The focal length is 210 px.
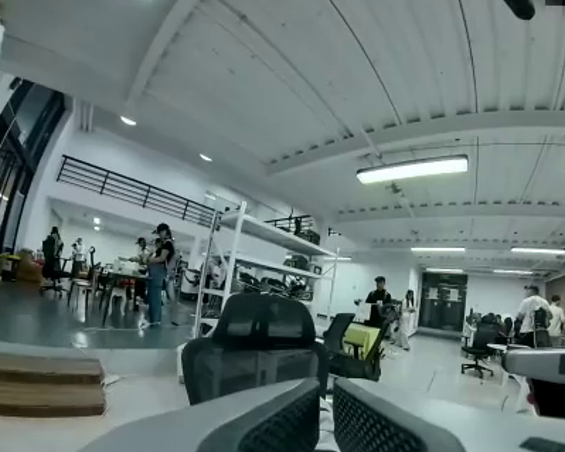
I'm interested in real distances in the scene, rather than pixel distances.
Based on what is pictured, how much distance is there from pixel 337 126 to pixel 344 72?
67.3 centimetres

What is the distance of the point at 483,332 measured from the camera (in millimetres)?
2519

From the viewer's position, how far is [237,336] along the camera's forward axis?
24.96 inches

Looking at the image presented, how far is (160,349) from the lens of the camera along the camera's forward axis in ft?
6.856

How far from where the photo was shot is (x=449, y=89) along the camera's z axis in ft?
4.505

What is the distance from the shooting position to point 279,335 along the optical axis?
2.233ft

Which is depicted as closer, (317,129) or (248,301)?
(248,301)

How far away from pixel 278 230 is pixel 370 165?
1489mm

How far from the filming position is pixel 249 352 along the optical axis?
25.73 inches

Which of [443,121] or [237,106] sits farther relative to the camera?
[237,106]

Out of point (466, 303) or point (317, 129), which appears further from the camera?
point (466, 303)

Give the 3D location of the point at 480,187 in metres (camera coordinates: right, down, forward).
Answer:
(2.709, -0.688, 2.278)

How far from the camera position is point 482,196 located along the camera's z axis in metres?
2.425

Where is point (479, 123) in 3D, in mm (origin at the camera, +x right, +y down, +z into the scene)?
(1641, -1007, 1377)

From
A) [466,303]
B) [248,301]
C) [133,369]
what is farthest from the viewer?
[466,303]

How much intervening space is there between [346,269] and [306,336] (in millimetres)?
4585

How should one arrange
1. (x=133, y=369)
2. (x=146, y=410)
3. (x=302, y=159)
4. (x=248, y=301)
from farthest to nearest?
(x=302, y=159) → (x=133, y=369) → (x=146, y=410) → (x=248, y=301)

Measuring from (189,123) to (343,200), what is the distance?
2.736 m

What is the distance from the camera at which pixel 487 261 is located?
3789 millimetres

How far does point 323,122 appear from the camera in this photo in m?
2.253

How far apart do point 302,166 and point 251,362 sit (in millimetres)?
2505

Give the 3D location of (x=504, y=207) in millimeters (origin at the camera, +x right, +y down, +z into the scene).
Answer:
(3395, -489, 2323)

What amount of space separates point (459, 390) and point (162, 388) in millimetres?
3839
